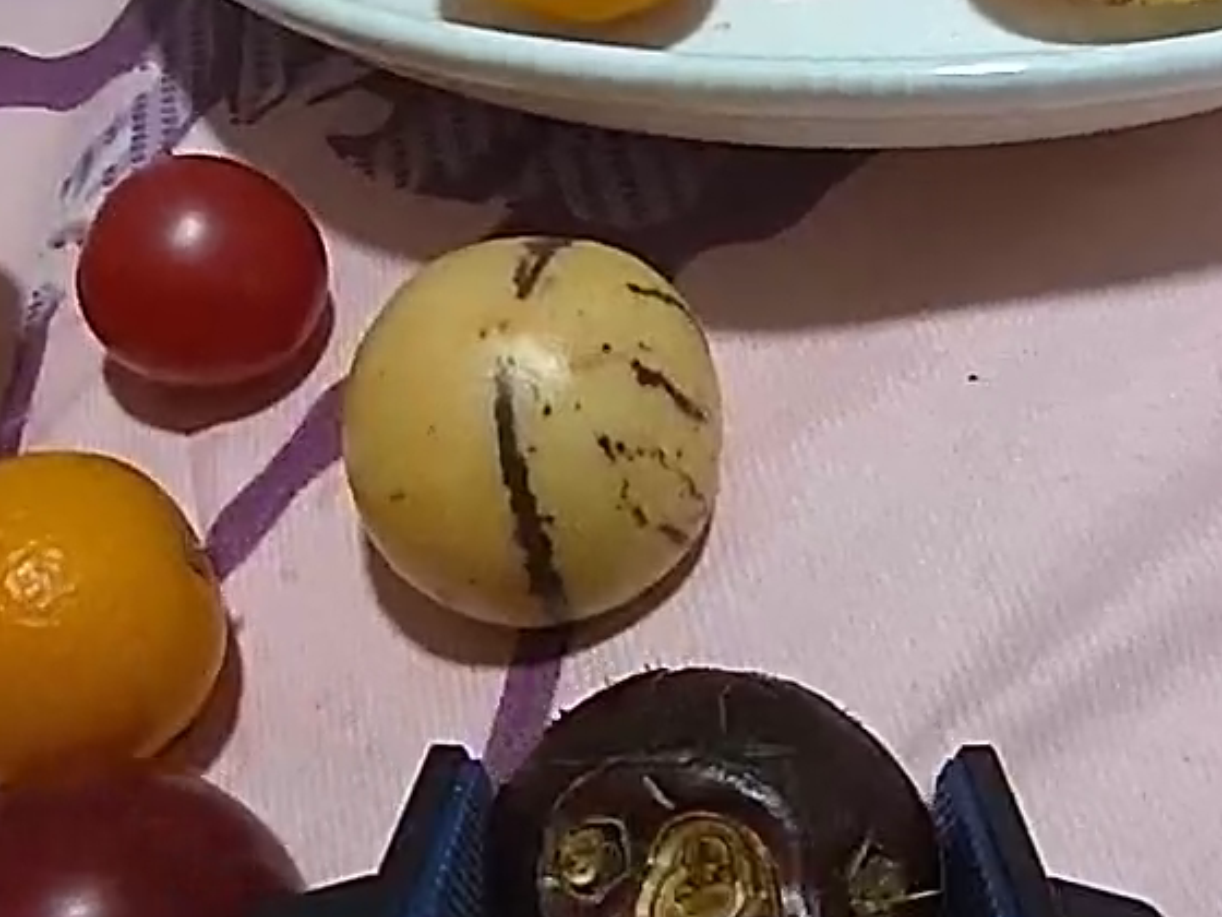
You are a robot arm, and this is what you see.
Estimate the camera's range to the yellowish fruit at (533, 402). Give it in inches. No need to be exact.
5
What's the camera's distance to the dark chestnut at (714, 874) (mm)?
106
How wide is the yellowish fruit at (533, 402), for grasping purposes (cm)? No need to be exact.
4
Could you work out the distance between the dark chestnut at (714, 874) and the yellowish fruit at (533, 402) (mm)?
46
